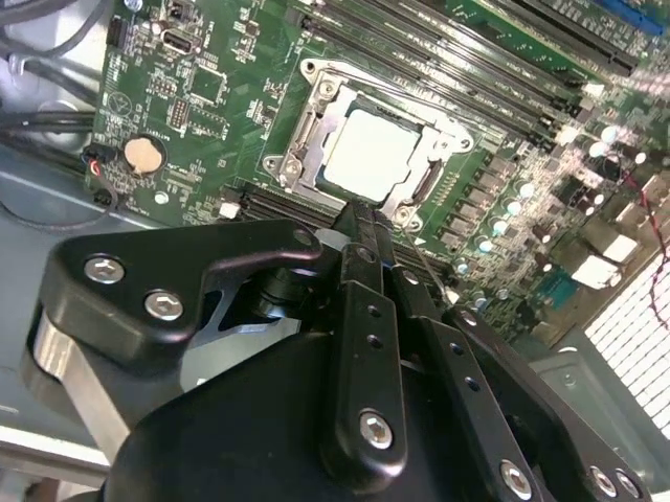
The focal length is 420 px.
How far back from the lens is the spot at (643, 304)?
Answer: about 8.8 inches
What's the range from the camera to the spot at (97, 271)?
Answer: about 2.7 inches
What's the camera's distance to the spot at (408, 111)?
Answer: about 8.6 inches
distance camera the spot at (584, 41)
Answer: about 7.8 inches
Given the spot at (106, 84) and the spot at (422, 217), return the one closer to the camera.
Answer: the spot at (106, 84)
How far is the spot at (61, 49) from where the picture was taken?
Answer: about 8.6 inches
